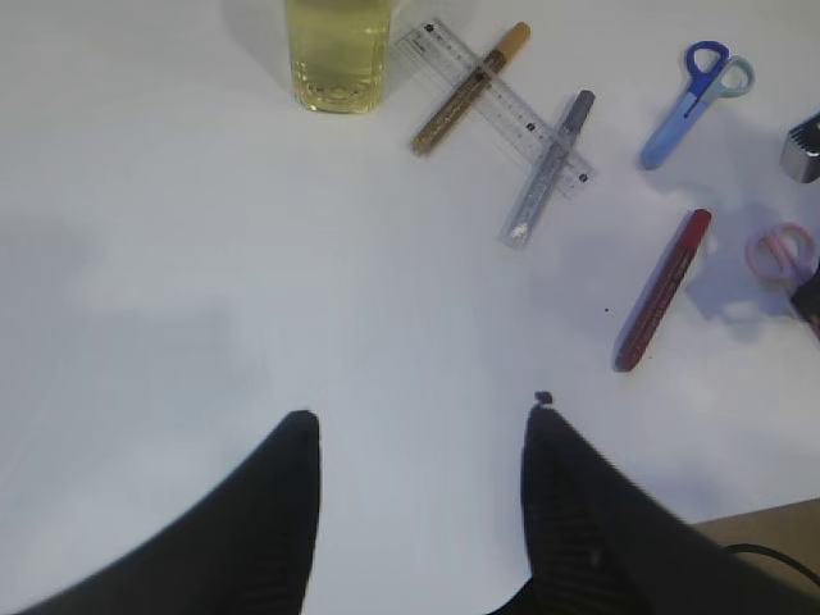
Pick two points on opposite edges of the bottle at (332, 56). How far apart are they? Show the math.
Real size ≈ 5.6 cm
Edges: (291, 56), (385, 56)
Size in pixels = 385 − 291 = 94 px
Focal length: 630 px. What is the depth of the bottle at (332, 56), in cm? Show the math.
Depth = focal length × real size / size in pixels = 630 × 5.6 / 94 = 37.5 cm
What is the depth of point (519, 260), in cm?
41.8
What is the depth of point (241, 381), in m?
0.377
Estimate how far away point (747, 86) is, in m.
0.476
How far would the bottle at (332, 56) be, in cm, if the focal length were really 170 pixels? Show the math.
Depth = focal length × real size / size in pixels = 170 × 5.6 / 94 = 10.1 cm
